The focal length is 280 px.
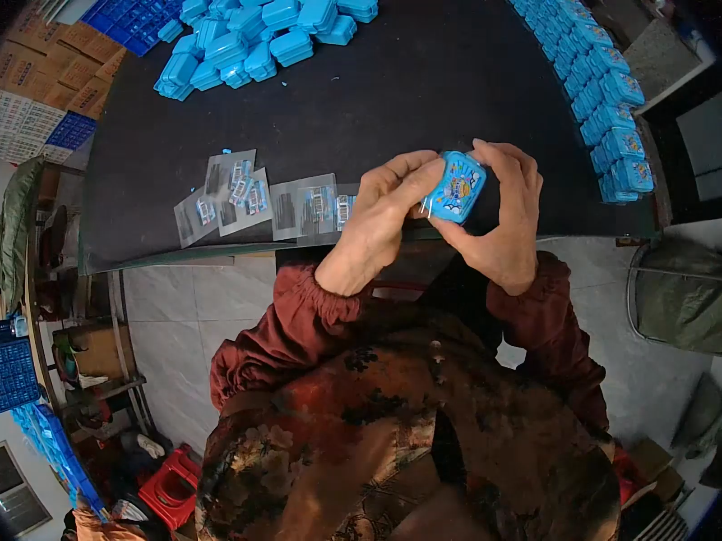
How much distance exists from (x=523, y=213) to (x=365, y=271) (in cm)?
14.1

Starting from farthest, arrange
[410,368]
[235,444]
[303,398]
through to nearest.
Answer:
[410,368] > [303,398] > [235,444]

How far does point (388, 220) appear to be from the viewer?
0.670 feet

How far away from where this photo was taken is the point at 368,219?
208 mm

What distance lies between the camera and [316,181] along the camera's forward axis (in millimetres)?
323

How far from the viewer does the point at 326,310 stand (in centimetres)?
25.1

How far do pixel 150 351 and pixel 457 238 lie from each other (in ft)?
5.519

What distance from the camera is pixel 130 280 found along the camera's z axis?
119.7 cm

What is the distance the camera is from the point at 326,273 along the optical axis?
0.239 meters

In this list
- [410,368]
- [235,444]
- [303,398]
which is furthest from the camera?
[410,368]

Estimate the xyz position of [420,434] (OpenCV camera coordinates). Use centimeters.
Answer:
(4.2, 11.3, 16.5)

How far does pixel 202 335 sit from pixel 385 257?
1.224 m

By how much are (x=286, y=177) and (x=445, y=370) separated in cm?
28.7

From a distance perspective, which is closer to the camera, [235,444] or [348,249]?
[235,444]

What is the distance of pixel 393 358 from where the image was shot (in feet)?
0.805

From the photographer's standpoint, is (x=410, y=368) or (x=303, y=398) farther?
(x=410, y=368)

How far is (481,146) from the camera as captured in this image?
0.590ft

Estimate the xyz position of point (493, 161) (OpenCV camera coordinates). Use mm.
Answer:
(98, -81, 176)

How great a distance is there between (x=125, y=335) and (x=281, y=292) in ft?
5.635

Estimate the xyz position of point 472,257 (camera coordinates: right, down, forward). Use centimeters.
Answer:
(9.6, -1.1, 22.5)

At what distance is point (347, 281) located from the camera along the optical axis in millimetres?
244

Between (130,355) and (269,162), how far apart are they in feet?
5.602

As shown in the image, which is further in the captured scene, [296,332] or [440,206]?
[296,332]
